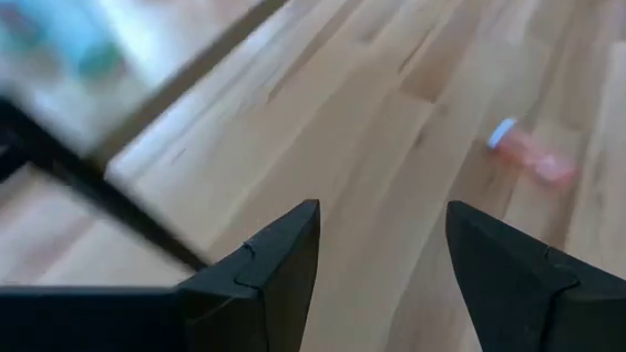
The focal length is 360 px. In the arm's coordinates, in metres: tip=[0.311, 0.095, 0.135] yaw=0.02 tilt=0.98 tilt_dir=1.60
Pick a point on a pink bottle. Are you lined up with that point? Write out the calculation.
Pink bottle: at (532, 157)
Spot straight below the gripper: (377, 318)
Error right in the image ≈ 0.129 m
Error up in the image ≈ 0.119 m
Image right, in the arm's axes = (cos(yaw), sin(yaw)) = (cos(0.02), sin(0.02)) = (1.000, 0.020)
Image up, in the arm's axes = (-sin(yaw), cos(yaw)) = (-0.020, 1.000)
Move = error right × image right + error up × image up = 0.129 × (1.000, 0.020) + 0.119 × (-0.020, 1.000) = (0.127, 0.122) m
Target = tip + move = (0.311, 0.095) + (0.127, 0.122) = (0.438, 0.217) m
Length of the move = √(0.127² + 0.122²) = 0.176 m
Lined up (within 0.02 m)? 0.176 ≥ 0.02, so no
